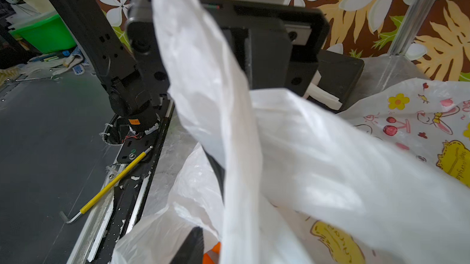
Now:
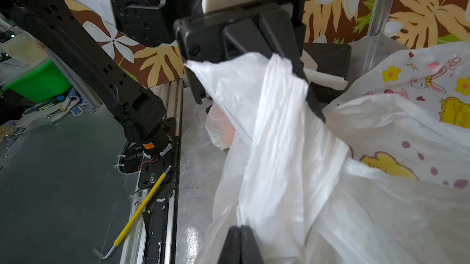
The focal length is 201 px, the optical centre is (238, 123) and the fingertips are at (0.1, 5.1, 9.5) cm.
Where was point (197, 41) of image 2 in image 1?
[147, 34]
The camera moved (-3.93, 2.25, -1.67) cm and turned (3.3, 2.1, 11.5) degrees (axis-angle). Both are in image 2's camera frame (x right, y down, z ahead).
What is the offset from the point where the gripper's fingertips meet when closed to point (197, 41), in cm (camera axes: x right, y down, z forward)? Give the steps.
Same point in image 1: (147, 34)
Lens distortion: small
Without the rotation = (147, 34) rotated by (-3.3, -2.1, -11.5) degrees = (125, 66)
Shift in x = 125 − 197 = -72 px
Pixels from centre = 125 − 238 = -113 px
Depth = (focal length × move right − pixels from centre × move ahead) ÷ shift = (201 × (-3.93) − (-113) × (-1.67)) ÷ (-72) = (-789.93 − 188.71) ÷ (-72) = -978.64 ÷ (-72) = 13.6 cm
Right of the camera ≈ -2.8 cm
Down from the camera ≈ -5.2 cm
From the fingertips = (right, down, depth) − fingertips = (-2.8, -5.2, 13.6) − (0.1, 5.1, 9.5) = (-2.9, -10.3, 4.1) cm
Would the fingertips close on that exact spot? no
